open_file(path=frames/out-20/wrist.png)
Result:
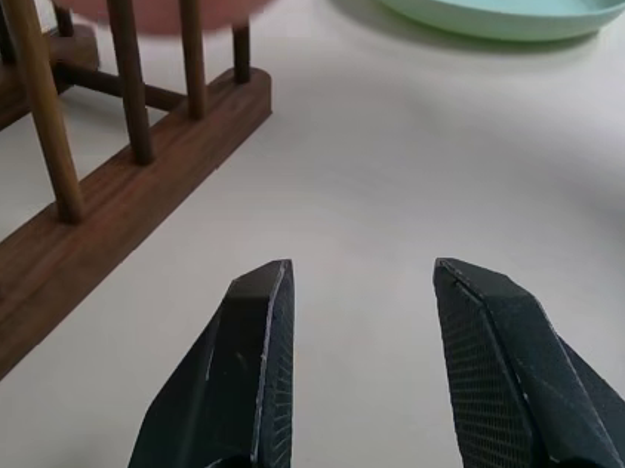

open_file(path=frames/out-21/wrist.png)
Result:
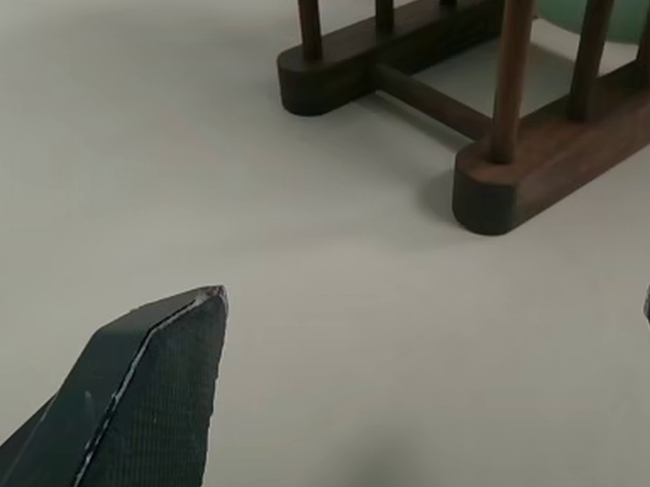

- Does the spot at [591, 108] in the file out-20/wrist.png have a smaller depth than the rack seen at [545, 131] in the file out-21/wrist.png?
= no
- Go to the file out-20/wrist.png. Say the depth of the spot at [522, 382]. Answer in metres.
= 0.064
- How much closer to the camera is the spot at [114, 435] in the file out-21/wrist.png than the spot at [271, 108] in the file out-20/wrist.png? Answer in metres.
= 0.220
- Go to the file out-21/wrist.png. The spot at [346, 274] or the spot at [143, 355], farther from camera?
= spot at [346, 274]
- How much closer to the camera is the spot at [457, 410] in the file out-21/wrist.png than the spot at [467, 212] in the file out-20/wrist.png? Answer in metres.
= 0.086
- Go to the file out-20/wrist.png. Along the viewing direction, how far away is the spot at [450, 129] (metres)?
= 0.280
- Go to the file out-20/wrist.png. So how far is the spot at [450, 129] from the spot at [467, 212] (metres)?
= 0.065
